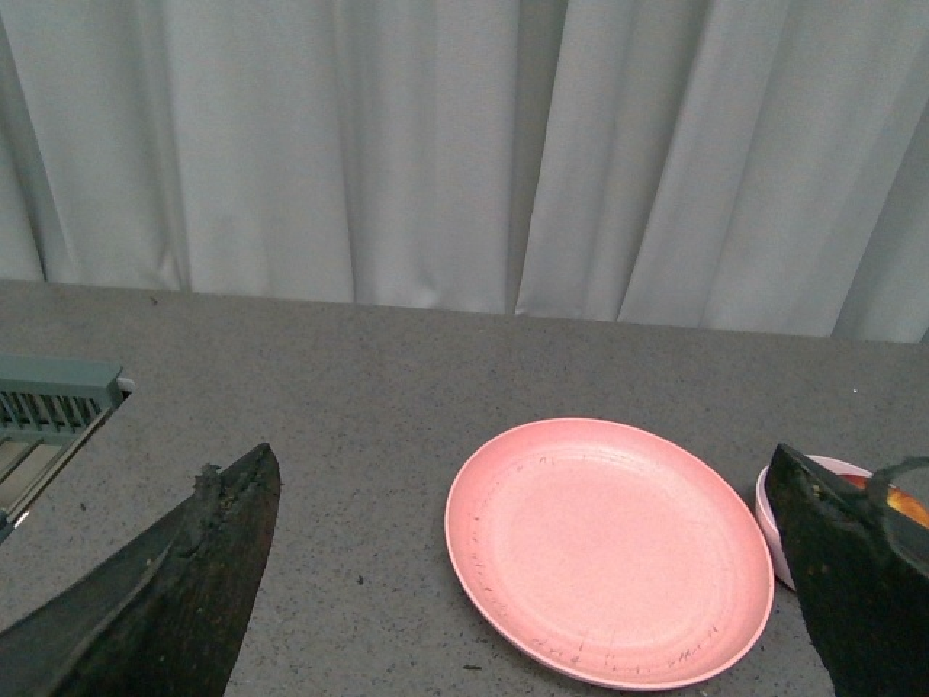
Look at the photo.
How far off is the plate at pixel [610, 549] from the hand's fingertips (cm)? Roughly is fine. Say it as you would aloud. thirty-five centimetres
